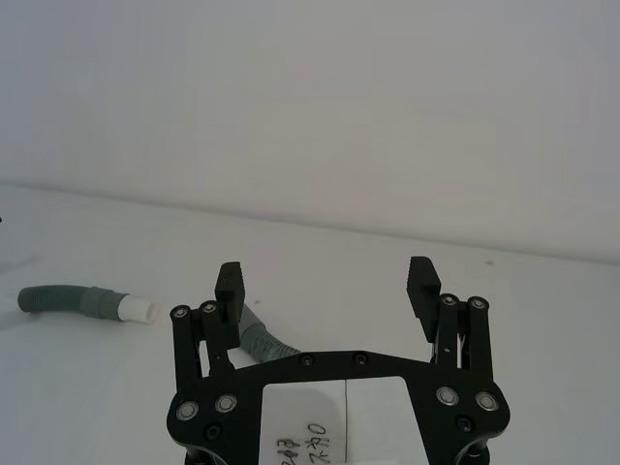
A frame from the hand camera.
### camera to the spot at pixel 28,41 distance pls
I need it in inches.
approximately 18 in

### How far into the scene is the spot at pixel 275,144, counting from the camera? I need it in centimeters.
approximately 46 cm

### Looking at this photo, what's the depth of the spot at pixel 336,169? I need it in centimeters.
approximately 45 cm

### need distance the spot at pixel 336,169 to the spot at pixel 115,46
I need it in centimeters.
approximately 29 cm

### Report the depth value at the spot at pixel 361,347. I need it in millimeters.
approximately 332 mm

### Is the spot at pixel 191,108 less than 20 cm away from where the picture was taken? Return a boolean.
false

